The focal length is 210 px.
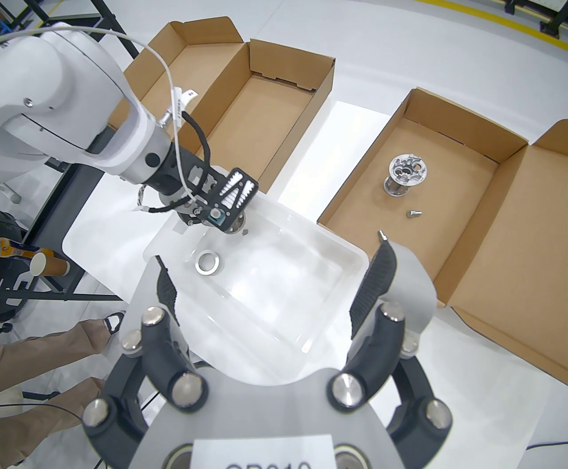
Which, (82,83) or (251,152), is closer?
(82,83)

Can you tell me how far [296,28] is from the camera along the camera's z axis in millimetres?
1244

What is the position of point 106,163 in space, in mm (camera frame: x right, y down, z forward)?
(-176, -72, 211)

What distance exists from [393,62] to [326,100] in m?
1.018

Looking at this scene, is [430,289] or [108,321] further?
[108,321]

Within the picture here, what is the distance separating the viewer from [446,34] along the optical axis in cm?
107.0

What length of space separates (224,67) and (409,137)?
409mm

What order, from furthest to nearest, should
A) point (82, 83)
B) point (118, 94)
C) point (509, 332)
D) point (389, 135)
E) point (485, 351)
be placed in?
point (389, 135), point (485, 351), point (509, 332), point (118, 94), point (82, 83)

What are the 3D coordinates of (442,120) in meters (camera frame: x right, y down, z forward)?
(0.310, -0.214, 0.382)

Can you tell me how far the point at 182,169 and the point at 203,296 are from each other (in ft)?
0.834

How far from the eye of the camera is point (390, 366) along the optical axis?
66 mm

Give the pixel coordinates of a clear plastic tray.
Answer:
(318, 230)

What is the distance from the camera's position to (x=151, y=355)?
0.067 meters

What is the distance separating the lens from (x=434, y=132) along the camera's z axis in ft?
1.327

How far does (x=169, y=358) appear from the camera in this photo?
0.218 feet

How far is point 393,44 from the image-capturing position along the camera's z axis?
3.634 feet

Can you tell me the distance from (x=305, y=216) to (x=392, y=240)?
16.0 cm

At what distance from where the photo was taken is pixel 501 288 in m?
0.261
